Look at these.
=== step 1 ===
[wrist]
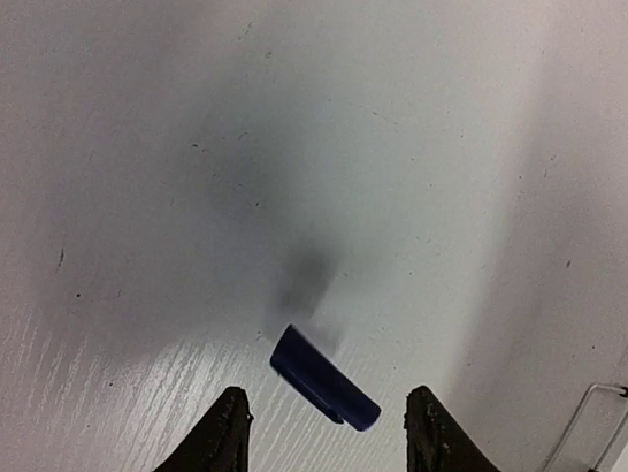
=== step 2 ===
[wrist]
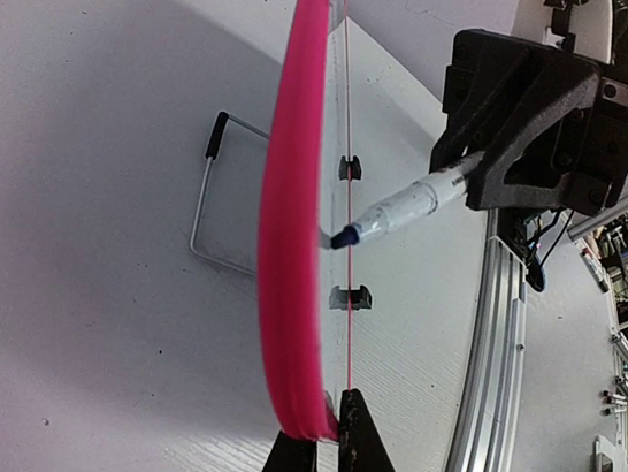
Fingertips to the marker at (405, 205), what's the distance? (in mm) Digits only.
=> 54
